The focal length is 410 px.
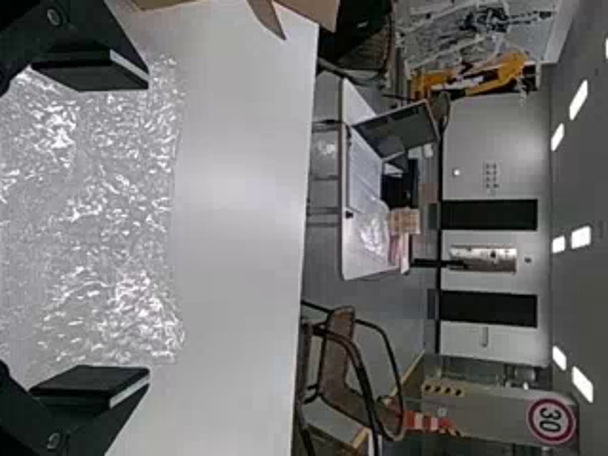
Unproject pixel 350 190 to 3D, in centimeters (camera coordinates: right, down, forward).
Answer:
(14.0, -11.0, 121.7)

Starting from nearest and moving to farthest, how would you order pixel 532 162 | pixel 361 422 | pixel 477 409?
pixel 361 422 → pixel 477 409 → pixel 532 162

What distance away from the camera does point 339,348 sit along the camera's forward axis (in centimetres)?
190.2

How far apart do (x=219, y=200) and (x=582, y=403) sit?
810.4 cm

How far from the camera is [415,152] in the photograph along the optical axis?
1.577 meters

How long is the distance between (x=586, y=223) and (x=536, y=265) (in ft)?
10.243

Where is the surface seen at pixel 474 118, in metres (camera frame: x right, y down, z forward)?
(4.139, -2.662, 9.654)

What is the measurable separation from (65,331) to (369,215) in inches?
45.13

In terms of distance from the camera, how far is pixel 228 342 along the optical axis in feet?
1.583

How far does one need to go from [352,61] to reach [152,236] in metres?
1.401

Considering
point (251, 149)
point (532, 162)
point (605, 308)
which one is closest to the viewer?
point (251, 149)

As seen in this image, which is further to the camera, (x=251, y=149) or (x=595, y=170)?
(x=595, y=170)

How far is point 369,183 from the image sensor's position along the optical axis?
1383mm

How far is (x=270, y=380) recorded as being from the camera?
1.858 feet

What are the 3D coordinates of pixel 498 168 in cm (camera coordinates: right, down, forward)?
(468.0, -144.1, 948.8)

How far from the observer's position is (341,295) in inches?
144.06

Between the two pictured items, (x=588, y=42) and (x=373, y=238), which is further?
(x=588, y=42)

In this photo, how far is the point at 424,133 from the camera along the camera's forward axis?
1.346 metres

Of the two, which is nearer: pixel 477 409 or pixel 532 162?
pixel 477 409

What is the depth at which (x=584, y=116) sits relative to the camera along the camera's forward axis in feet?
21.368

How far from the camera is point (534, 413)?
4.075 m

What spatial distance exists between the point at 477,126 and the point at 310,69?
10121 mm
